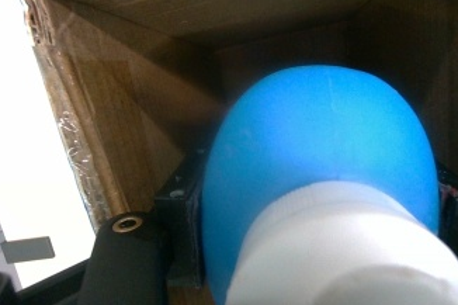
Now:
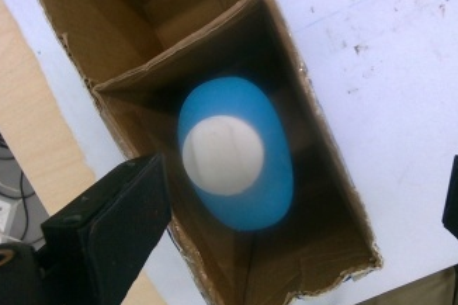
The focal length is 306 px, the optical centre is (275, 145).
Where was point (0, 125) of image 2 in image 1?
out of view
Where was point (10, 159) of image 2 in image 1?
out of view
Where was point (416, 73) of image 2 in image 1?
out of view
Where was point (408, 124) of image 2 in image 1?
out of view
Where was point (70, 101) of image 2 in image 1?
hidden
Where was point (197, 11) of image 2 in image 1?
out of view
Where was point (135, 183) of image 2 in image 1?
on the gripper
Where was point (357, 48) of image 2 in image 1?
out of view
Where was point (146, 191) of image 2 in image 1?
on the gripper
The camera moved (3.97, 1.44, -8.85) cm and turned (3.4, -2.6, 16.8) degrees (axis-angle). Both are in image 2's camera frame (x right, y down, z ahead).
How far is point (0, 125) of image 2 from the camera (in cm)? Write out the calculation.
Match in image 1: out of view, so can't triangulate
Depth ≈ 34.1 cm
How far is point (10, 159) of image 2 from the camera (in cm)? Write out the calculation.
Match in image 1: out of view, so can't triangulate
Depth ≈ 102.9 cm
